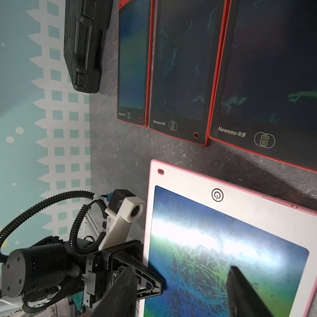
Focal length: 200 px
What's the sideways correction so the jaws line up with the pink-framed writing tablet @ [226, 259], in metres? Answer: It comes to 0.043 metres to the right.
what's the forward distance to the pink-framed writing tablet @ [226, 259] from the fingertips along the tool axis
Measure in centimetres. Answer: The pink-framed writing tablet @ [226, 259]: 8.0 centimetres.
